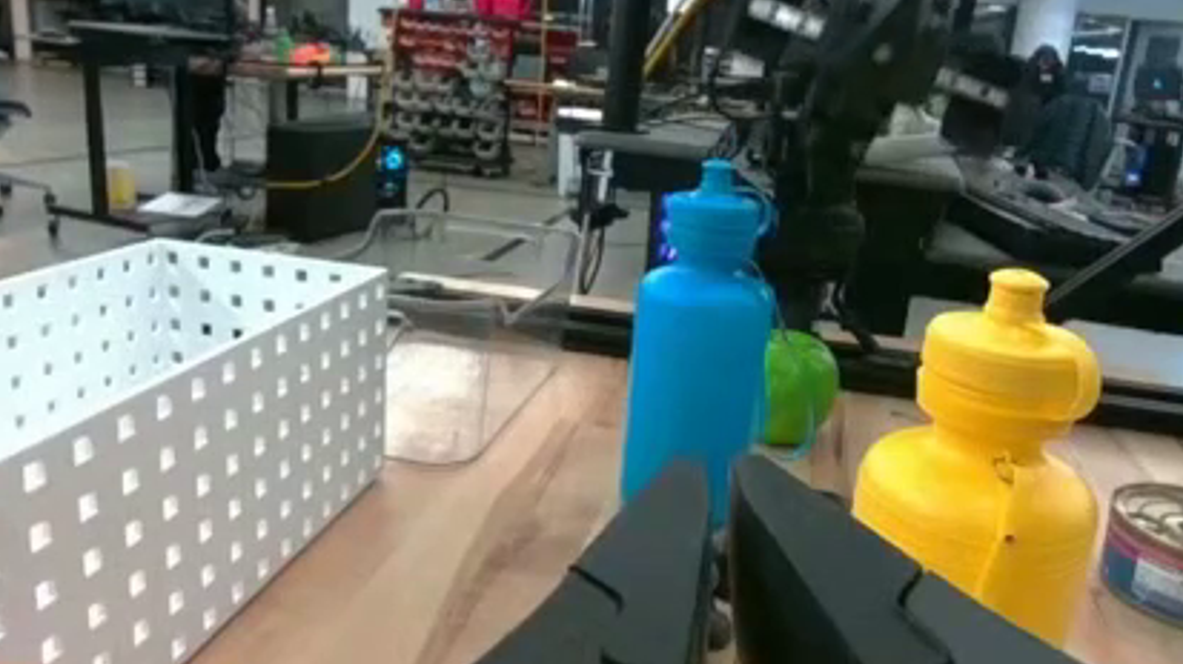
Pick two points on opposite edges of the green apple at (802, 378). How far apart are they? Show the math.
Actual size ≈ 7.3 cm
Opposite edges: (802, 333), (802, 442)
Apparent size = 442 - 333 = 109 px
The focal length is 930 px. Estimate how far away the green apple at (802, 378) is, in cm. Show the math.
Distance = focal length × actual size / apparent size = 930 × 7.3 / 109 = 62.3 cm
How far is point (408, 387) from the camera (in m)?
0.67
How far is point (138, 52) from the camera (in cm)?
402.9
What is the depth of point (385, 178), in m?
4.88
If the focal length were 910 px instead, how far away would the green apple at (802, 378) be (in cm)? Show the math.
Distance = focal length × actual size / apparent size = 910 × 7.3 / 109 = 60.9 cm
